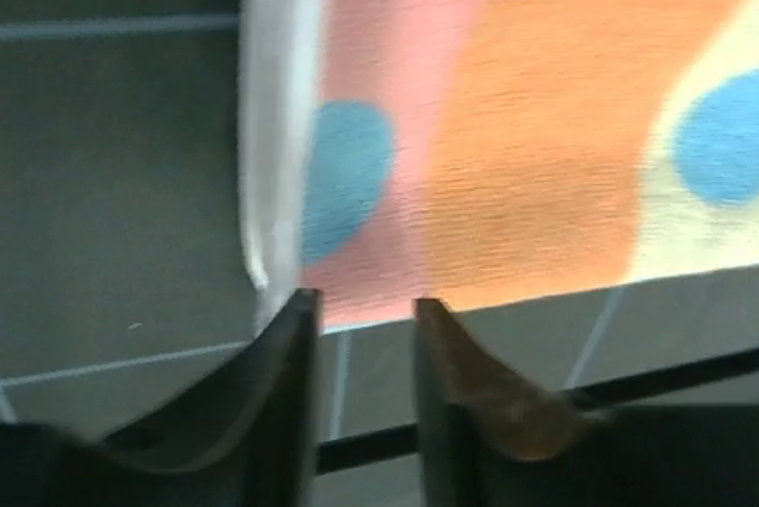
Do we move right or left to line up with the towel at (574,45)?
right
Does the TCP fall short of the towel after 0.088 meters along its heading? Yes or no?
no
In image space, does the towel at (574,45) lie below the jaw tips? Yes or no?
no
